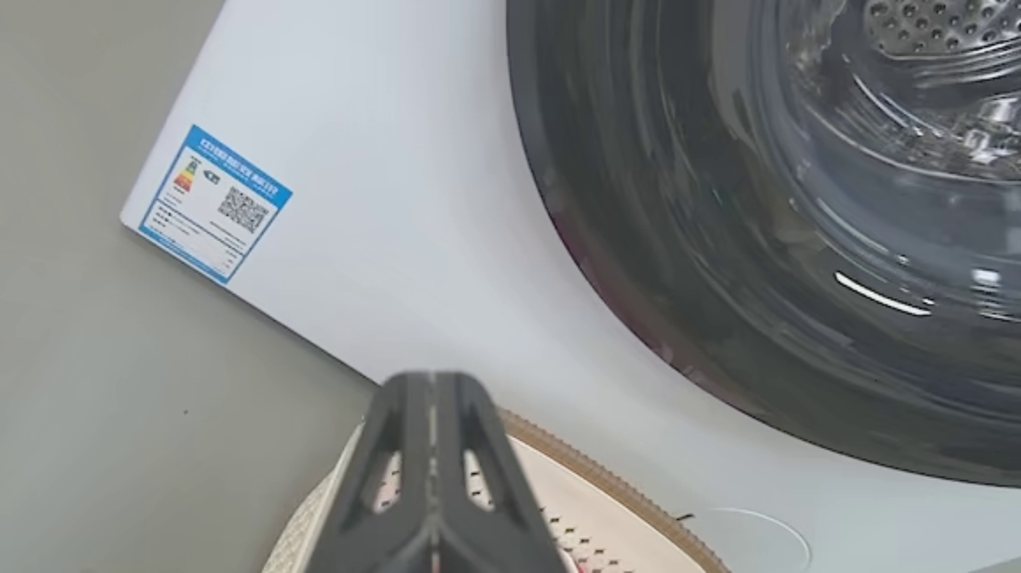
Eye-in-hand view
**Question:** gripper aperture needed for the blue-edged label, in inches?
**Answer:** ~2.6 inches

